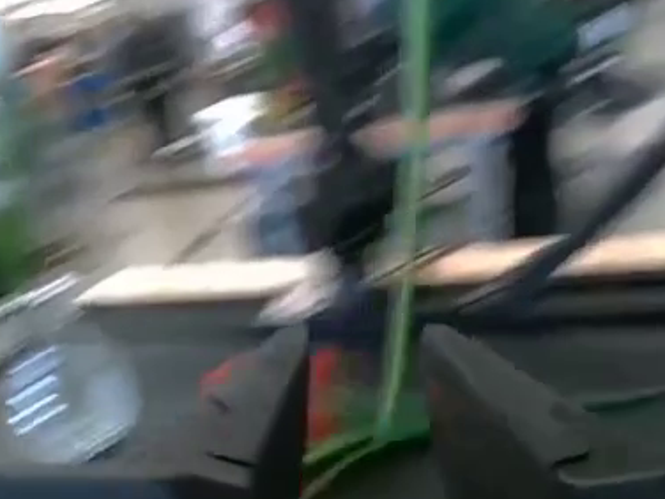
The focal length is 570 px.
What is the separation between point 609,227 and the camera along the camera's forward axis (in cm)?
44.6

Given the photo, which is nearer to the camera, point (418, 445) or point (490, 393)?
point (490, 393)

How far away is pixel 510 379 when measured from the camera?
0.080m

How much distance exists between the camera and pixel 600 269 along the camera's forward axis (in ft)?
1.722

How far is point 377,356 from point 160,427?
7.41 inches

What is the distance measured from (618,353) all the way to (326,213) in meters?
0.254

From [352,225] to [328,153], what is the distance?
0.214ft

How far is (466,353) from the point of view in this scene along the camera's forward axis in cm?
9.0

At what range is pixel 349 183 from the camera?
48.2 centimetres

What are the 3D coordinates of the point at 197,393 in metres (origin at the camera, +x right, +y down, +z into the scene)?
(-0.117, 0.124, 0.491)

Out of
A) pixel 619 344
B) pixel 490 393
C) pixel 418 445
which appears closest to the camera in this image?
pixel 490 393

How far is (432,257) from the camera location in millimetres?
633

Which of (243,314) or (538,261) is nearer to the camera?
(538,261)

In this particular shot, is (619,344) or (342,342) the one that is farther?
(342,342)

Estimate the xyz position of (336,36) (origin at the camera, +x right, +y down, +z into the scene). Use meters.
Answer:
(0.003, -0.172, 0.464)

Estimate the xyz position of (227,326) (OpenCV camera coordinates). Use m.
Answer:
(-0.105, 0.077, 0.571)

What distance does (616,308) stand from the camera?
48.1 cm

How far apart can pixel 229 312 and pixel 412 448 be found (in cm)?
27.9

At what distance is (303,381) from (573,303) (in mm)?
463

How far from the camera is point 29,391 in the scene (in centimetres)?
41.4

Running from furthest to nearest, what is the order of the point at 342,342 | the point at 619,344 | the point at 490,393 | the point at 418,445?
the point at 342,342 > the point at 619,344 > the point at 418,445 > the point at 490,393

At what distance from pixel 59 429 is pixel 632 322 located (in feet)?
1.507

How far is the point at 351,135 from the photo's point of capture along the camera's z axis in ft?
1.572
